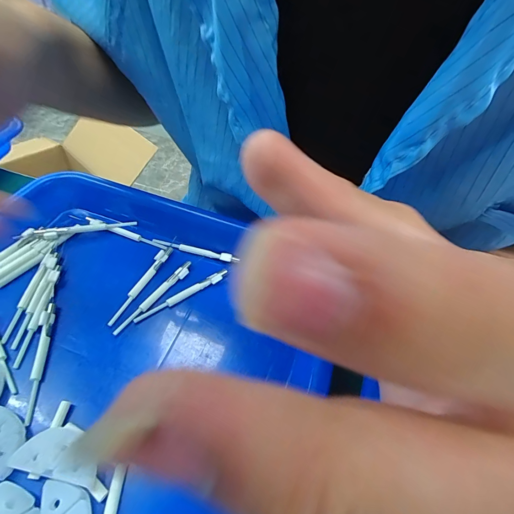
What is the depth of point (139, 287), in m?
0.216
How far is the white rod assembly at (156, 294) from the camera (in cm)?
21.2
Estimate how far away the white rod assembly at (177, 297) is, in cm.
21.6
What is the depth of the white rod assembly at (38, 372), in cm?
18.1
